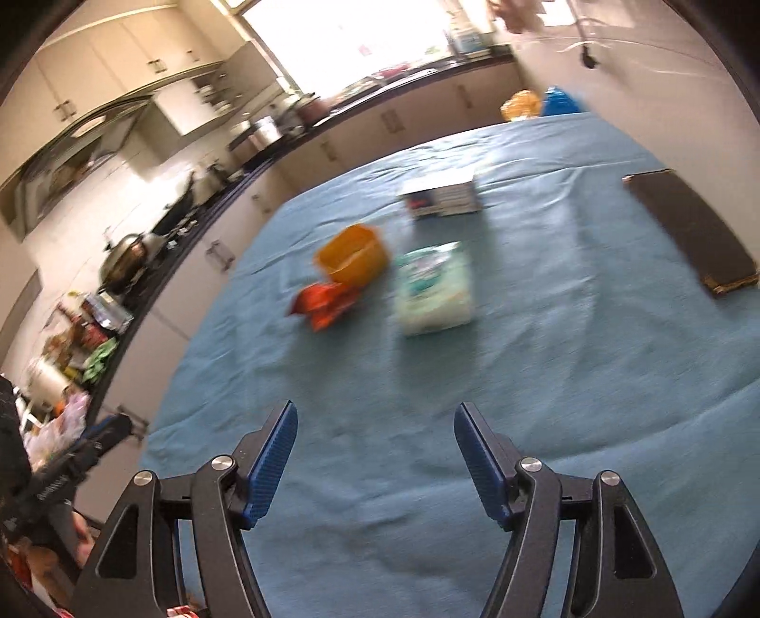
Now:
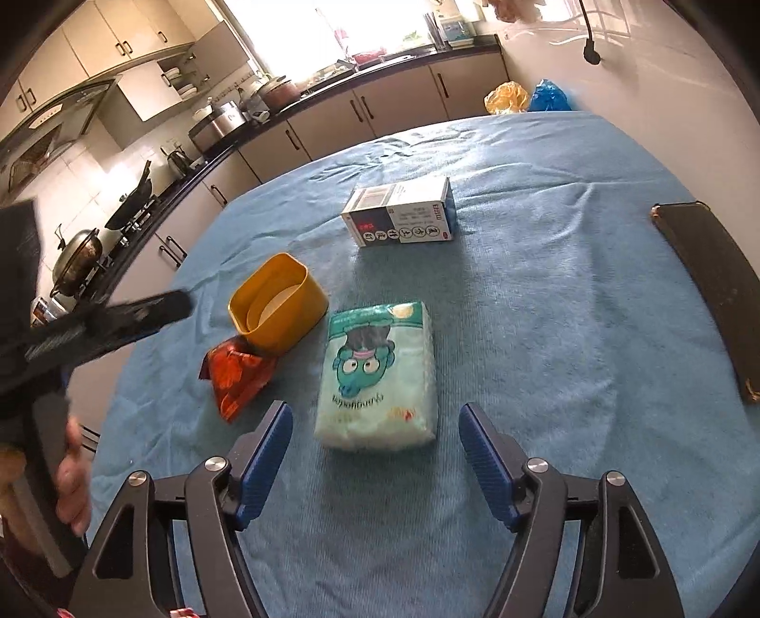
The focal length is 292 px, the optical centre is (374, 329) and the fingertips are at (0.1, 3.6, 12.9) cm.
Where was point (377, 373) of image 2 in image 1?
[434, 279]
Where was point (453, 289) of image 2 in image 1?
[481, 238]
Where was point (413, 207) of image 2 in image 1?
[451, 187]
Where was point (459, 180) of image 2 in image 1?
[481, 173]
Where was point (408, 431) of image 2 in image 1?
[458, 308]
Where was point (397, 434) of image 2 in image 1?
[451, 311]
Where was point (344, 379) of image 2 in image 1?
[412, 285]
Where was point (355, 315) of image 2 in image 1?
[416, 253]
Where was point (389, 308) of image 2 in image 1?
[439, 246]
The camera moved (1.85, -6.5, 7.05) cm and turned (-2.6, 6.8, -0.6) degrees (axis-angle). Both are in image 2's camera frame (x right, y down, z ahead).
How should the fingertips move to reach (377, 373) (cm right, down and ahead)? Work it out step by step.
Match in image 1: (434, 279)
Lens distortion: small
Corrected for the turn = (434, 279) rotated by (2.6, -6.8, 0.6) degrees = (400, 267)
Shift in y = 267 - 373 = -106 px
Pixels from centre = 267 - 329 = -62 px
Depth = (focal length * move down - pixels from centre * move ahead) / shift = (292 * (-6.5) - (-62) * 7.05) / (-106) = (-1898 - (-437.1)) / (-106) = -1460.9 / (-106) = 13.8 cm
Right of the camera = (x - centre x) * depth / focal length = (377 - 374) * 13.8 / 292 = 0.1 cm
Down from the camera = (y - centre y) * depth / focal length = (373 - 329) * 13.8 / 292 = 2.1 cm
From the fingertips = (right, down, depth) - fingertips = (0.1, 2.1, 13.8) - (0.1, 3.6, 12.9) = (0.0, -1.5, 0.9) cm
Between the fingers? maybe
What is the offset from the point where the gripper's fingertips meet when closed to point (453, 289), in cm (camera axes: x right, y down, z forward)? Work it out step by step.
Match in image 1: (481, 238)
Lens distortion: too large to triangulate
Estimated depth ≈ 17.2 cm
Right of the camera ≈ 4.8 cm
Down from the camera ≈ -2.4 cm
From the fingertips = (right, down, depth) - fingertips = (4.8, -2.4, 17.2) - (0.1, 3.6, 12.9) = (4.7, -6.0, 4.3) cm
Between the fingers? no
